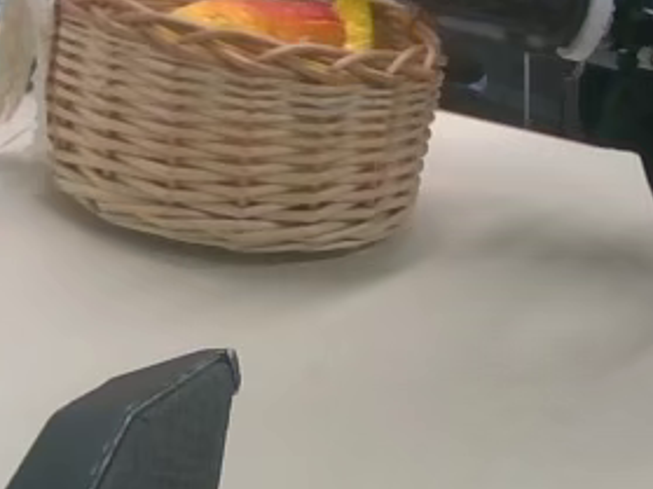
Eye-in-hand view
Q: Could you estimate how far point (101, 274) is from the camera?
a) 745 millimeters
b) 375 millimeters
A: b) 375 millimeters
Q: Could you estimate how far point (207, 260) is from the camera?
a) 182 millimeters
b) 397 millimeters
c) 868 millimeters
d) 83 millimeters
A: b) 397 millimeters
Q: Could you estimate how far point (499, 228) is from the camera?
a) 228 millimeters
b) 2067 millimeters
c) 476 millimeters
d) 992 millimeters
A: c) 476 millimeters
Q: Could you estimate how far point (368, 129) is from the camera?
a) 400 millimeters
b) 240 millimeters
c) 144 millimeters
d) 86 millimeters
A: a) 400 millimeters
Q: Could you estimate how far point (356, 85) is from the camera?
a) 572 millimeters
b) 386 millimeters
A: b) 386 millimeters
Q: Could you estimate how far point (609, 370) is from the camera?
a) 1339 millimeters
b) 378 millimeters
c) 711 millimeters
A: b) 378 millimeters
